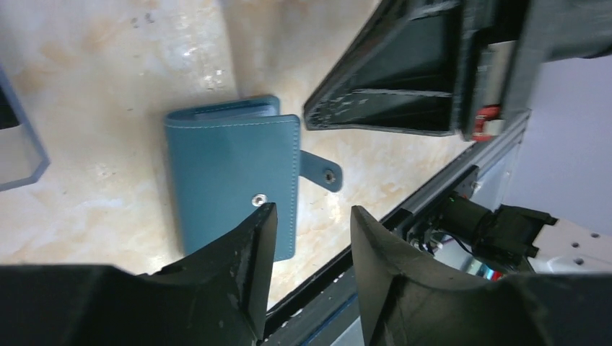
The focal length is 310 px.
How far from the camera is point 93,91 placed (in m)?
0.144

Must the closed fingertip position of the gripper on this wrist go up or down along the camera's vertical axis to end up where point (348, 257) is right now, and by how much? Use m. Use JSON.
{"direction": "down", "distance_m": 0.083}

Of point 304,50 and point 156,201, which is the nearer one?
point 156,201

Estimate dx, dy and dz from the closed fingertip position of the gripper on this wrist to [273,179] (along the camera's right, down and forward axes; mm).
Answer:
(-22, -16, 37)

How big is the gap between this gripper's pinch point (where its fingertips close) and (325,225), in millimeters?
167

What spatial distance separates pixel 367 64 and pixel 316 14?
83 mm

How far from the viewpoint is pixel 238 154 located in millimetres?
173

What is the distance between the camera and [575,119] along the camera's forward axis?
0.564 meters

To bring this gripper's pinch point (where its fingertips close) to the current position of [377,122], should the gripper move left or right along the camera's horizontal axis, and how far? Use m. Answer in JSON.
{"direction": "right", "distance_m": 0.036}

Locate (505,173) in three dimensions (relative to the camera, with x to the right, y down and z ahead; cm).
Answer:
(42.2, 0.1, 67.1)

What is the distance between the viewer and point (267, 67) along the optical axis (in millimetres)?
198

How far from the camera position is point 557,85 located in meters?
0.559

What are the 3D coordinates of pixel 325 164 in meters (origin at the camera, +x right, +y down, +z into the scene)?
(0.010, -0.006, 0.214)

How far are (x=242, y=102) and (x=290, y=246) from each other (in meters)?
0.100

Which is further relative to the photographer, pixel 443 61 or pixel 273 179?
pixel 273 179

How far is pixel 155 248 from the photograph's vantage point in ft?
0.648

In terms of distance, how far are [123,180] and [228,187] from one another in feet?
0.182

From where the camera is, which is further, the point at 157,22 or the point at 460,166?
the point at 460,166

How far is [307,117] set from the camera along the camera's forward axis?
0.571 ft

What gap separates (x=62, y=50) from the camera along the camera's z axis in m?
0.131

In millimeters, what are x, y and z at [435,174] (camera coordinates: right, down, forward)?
(177, 1, 442)

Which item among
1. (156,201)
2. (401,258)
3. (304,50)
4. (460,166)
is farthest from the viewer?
(460,166)

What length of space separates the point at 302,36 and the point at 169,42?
0.086 meters

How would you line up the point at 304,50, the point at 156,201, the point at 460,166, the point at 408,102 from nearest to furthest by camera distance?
the point at 408,102 → the point at 156,201 → the point at 304,50 → the point at 460,166

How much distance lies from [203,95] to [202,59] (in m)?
0.020

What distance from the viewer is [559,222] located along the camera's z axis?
0.372 meters

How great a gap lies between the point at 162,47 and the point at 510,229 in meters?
0.432
